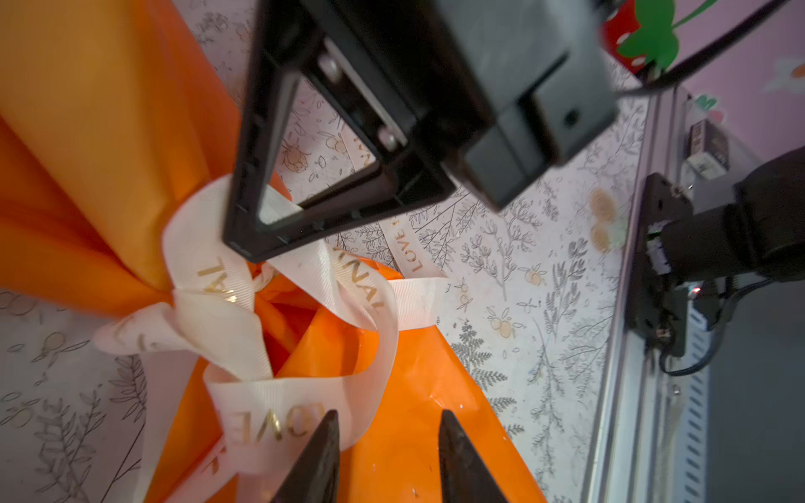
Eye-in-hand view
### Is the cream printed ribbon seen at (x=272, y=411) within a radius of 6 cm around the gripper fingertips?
yep

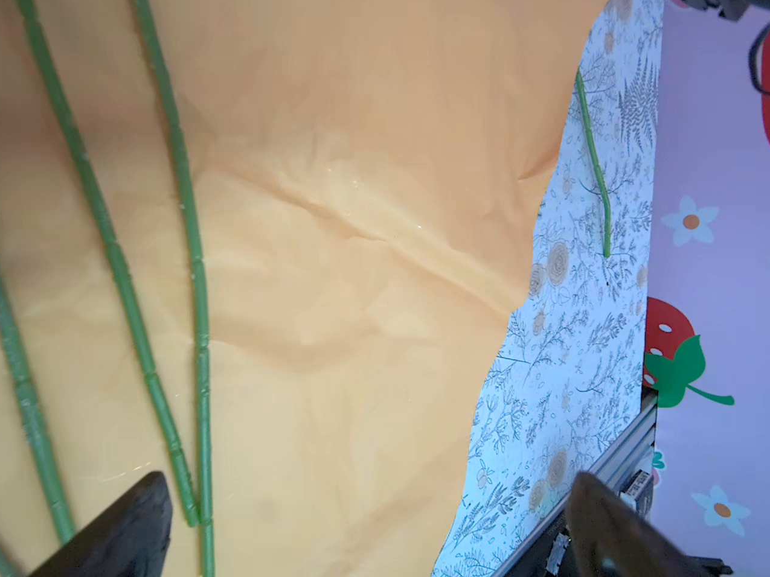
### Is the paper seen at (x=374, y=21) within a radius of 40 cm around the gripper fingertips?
yep

